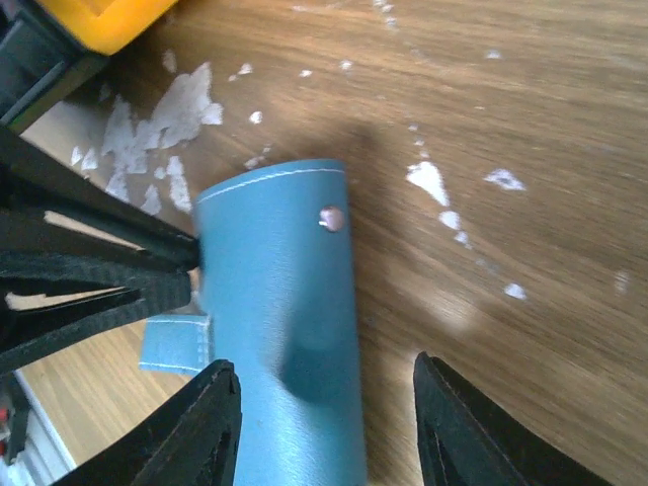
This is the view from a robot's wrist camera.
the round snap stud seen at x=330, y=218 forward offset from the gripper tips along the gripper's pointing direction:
0.9 inches
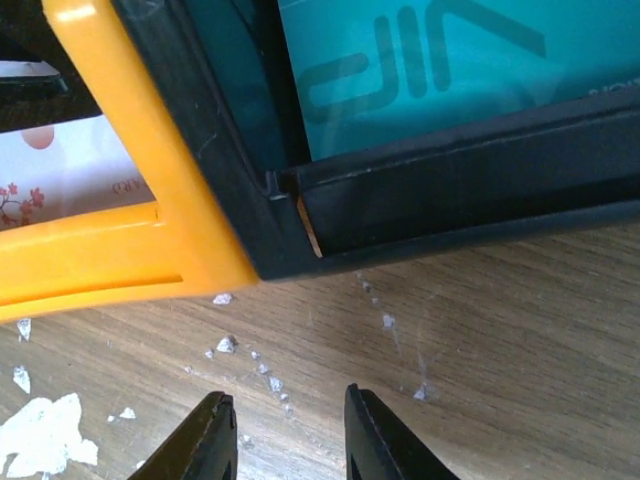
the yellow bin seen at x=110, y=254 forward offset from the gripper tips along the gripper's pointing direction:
0.8 inches
